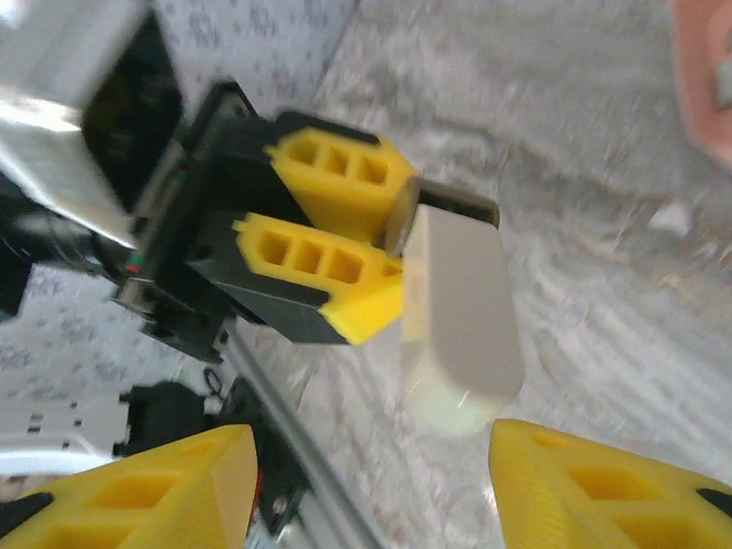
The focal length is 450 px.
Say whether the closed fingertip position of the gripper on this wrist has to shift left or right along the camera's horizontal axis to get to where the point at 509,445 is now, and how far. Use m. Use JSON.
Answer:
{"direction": "right", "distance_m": 0.025}

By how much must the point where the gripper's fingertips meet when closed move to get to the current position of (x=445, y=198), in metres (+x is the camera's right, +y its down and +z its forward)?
(0.021, -0.057, 0.036)

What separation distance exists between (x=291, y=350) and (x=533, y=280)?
0.298 m

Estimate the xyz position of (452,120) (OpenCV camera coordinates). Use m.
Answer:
(0.079, -0.145, 0.417)

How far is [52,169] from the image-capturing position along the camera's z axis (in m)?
0.106

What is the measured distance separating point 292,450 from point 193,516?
41.2 cm

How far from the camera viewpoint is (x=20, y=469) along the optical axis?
351 millimetres

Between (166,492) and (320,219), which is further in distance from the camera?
(320,219)

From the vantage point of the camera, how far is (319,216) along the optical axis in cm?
17.0

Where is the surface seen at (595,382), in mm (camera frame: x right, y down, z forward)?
(133, 63, 259)

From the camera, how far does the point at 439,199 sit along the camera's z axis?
129 mm

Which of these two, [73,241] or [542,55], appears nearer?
[73,241]

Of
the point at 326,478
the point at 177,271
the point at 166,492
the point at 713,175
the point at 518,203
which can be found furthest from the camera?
the point at 326,478

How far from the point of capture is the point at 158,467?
0.072 meters

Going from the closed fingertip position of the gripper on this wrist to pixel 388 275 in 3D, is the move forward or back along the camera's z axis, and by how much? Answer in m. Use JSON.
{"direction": "forward", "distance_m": 0.050}

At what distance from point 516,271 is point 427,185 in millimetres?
212

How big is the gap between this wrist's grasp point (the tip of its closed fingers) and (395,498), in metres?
0.285

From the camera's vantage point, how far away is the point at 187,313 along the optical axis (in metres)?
0.161

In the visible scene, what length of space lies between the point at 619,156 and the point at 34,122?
0.307 meters

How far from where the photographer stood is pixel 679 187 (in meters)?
0.255

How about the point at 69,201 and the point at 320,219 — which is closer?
the point at 69,201

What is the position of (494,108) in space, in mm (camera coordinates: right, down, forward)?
(109, -143, 382)

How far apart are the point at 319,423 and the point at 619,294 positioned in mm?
293

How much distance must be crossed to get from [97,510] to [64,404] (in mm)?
393

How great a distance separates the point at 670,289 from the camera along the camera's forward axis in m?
0.244

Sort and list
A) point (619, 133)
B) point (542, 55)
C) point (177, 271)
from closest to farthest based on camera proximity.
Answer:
point (177, 271), point (619, 133), point (542, 55)

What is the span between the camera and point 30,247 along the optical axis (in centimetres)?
19.7
